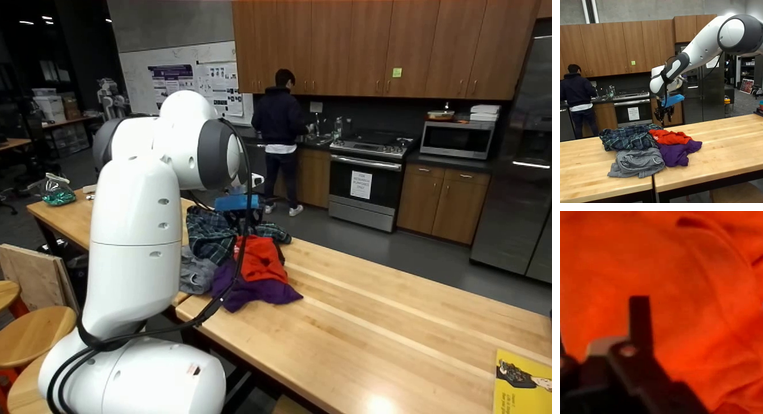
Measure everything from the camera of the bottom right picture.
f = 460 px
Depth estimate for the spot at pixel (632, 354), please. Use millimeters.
Depth: 122 millimeters.
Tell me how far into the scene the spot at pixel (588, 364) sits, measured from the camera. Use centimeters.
Somewhere near 12.6 centimeters.
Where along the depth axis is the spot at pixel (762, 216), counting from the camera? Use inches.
About 7.8 inches.
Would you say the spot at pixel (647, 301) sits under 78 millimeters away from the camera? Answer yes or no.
no
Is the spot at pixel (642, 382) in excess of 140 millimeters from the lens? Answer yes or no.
no
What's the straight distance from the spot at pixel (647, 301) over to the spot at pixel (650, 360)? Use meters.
Close to 0.040 meters.
